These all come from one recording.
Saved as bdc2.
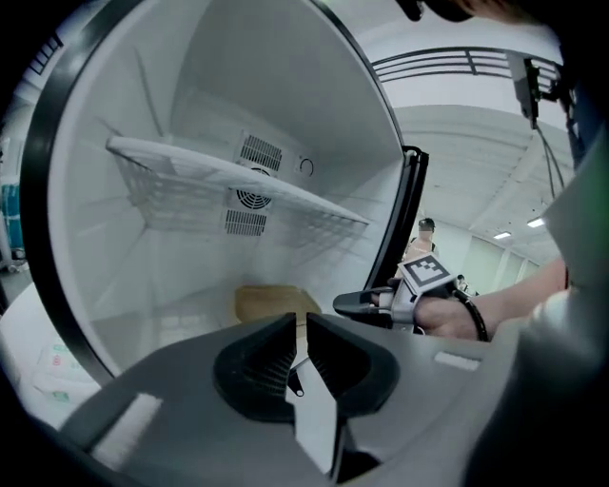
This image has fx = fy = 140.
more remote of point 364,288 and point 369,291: point 364,288
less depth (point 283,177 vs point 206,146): point 206,146
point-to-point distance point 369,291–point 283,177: 28.7 centimeters
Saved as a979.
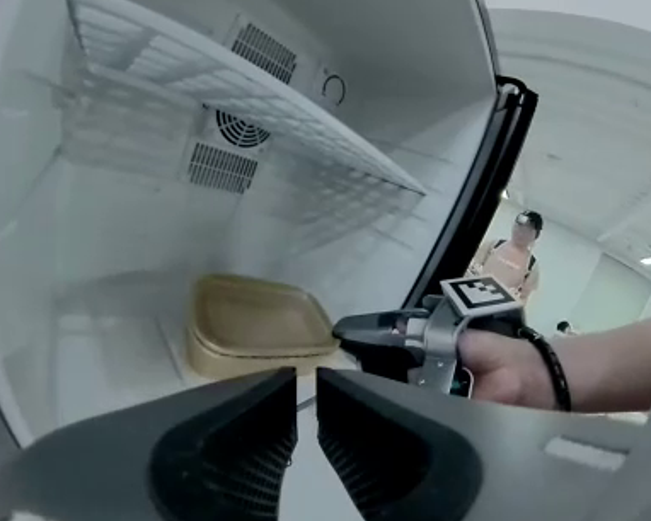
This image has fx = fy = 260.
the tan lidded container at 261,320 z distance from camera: 26.3 centimeters
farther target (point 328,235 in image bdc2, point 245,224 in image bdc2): point 328,235 in image bdc2
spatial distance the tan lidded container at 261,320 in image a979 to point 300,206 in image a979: 21.6 centimeters
